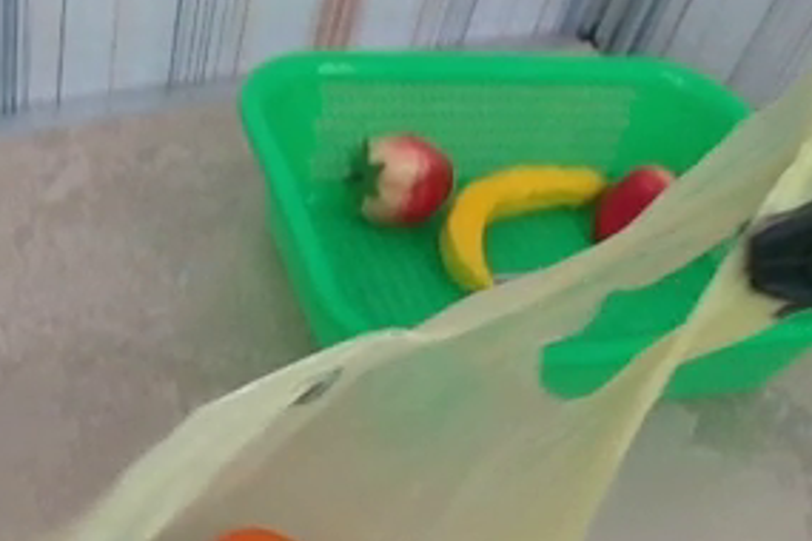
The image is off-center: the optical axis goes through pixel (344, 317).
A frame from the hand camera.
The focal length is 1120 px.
Input: Express the location of the banana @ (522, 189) relative to the camera as a 3D vector in m, with the axes being x right, y down, z forward.
Output: [0.121, -0.087, 0.757]
